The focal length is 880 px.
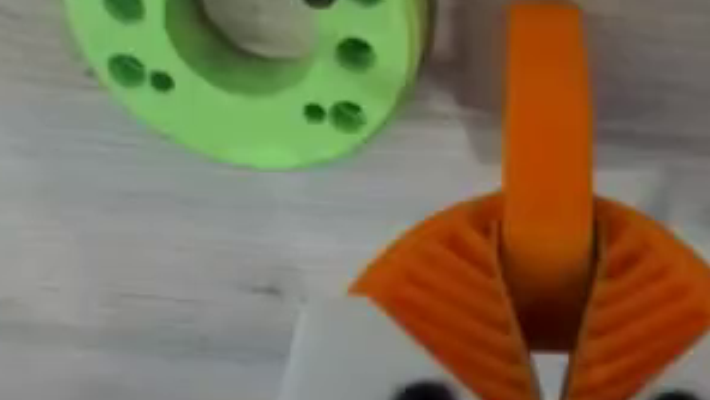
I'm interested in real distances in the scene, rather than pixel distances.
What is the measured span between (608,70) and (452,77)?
0.144 feet

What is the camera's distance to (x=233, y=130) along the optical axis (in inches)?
9.75

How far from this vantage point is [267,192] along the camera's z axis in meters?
0.28

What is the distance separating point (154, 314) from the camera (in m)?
0.33

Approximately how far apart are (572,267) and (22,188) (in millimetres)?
192

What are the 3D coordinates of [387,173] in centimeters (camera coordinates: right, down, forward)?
(1.0, -0.8, 27.2)

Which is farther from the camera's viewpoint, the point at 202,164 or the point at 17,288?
the point at 17,288

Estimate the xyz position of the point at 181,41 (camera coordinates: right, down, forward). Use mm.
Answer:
(-43, -41, 237)

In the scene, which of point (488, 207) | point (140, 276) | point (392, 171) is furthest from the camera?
point (140, 276)

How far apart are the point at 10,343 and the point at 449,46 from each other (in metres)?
0.21

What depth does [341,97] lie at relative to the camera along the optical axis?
234mm

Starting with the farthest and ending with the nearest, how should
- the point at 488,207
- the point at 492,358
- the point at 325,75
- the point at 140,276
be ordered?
1. the point at 140,276
2. the point at 325,75
3. the point at 488,207
4. the point at 492,358

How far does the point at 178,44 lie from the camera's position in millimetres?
237

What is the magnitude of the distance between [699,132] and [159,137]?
0.527ft

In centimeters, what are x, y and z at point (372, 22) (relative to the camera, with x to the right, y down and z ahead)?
(0.5, -4.4, 21.9)

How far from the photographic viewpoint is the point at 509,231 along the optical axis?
0.604ft

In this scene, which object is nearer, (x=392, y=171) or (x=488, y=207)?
(x=488, y=207)

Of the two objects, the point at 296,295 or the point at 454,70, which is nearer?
the point at 454,70

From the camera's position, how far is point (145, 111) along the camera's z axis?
0.820ft

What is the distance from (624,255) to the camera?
0.17m

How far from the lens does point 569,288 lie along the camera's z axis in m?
0.18

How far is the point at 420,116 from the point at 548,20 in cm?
5.8

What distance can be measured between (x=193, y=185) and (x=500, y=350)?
151mm
